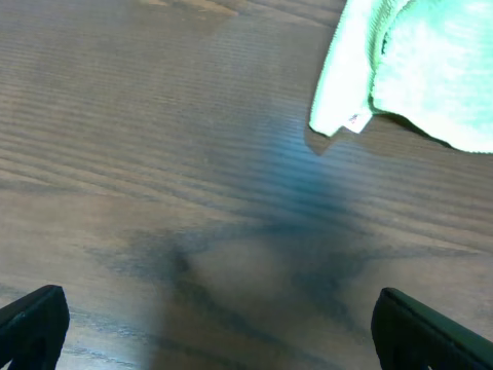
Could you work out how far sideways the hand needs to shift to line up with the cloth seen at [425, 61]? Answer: 16.2 cm right.
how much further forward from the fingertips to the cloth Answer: 20.2 cm.
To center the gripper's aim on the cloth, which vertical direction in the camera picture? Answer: Up.
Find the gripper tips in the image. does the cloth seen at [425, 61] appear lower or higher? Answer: Higher.
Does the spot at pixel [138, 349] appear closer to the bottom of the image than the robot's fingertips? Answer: Yes.
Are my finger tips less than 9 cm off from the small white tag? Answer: No.
